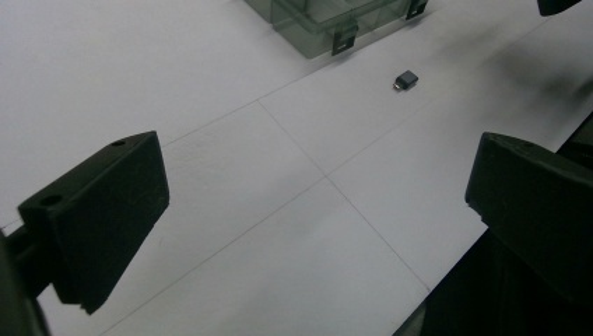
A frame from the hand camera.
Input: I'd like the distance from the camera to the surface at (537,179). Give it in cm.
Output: About 7.1 cm
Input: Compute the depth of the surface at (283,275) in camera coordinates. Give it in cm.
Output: About 19.7 cm
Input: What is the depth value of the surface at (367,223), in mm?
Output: About 223 mm
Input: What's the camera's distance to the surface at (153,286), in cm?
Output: About 18.4 cm
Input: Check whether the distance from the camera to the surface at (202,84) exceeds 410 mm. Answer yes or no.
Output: No
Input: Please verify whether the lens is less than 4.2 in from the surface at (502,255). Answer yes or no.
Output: No
